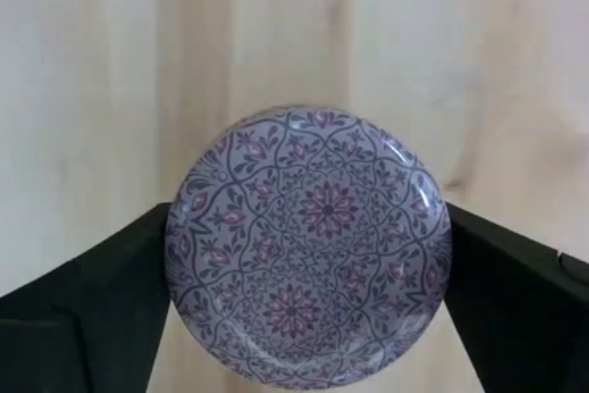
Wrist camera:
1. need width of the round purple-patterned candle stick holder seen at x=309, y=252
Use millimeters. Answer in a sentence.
Width-wise, the round purple-patterned candle stick holder seen at x=309, y=252 comes in at 58 mm.
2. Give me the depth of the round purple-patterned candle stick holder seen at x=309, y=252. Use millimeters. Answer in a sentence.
The round purple-patterned candle stick holder seen at x=309, y=252 appears at a camera distance of 88 mm.
